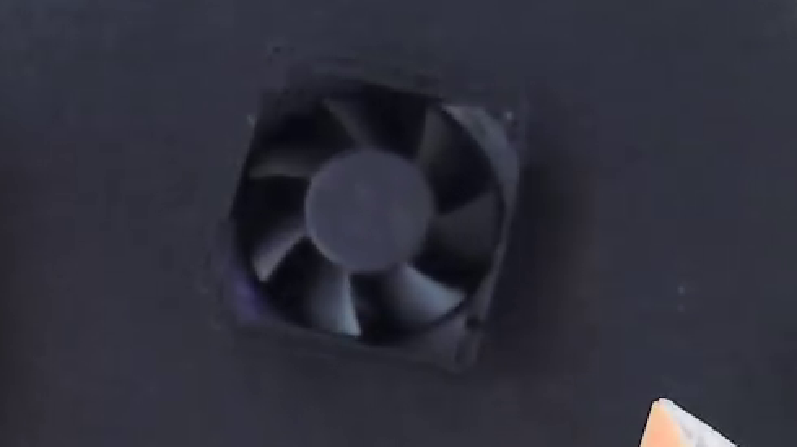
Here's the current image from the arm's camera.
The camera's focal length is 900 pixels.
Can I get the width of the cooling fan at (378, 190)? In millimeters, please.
91 millimeters

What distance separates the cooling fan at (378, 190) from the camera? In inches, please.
11.7 inches

